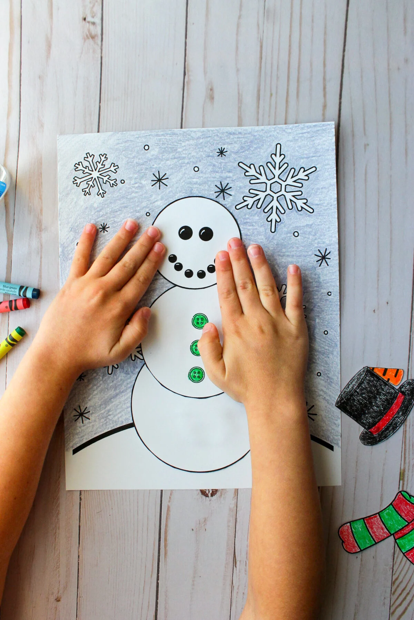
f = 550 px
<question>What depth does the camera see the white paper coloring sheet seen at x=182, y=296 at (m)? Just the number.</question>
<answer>0.430</answer>
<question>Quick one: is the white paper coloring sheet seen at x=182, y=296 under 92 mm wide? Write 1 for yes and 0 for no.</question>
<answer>0</answer>
